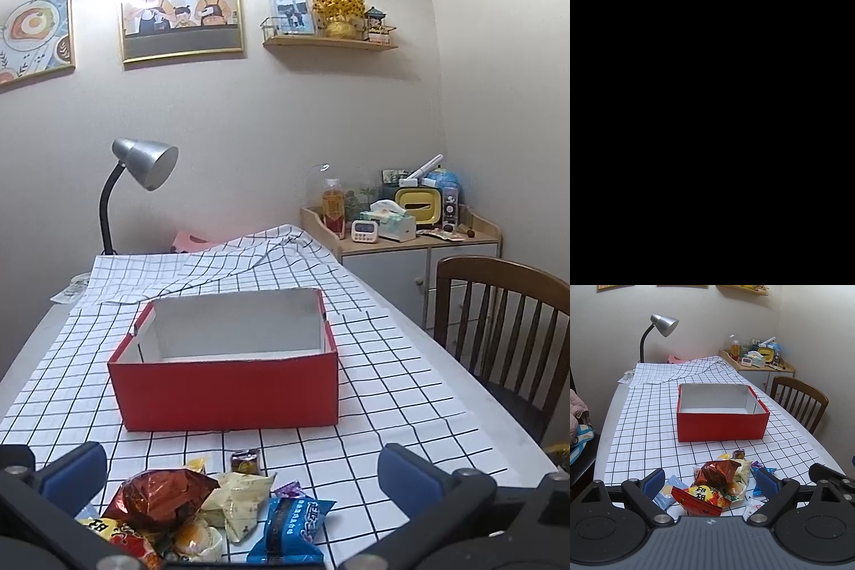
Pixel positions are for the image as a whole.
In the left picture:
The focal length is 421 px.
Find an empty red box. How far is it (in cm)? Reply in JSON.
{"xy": [228, 391], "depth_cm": 50.8}
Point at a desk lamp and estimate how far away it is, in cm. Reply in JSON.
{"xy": [140, 177], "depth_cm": 101.5}
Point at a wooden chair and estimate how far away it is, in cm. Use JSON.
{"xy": [507, 323], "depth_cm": 104.9}
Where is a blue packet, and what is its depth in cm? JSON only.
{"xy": [291, 531], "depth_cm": 34.6}
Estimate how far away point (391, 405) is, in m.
0.552
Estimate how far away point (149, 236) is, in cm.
136.1
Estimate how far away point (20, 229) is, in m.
1.255
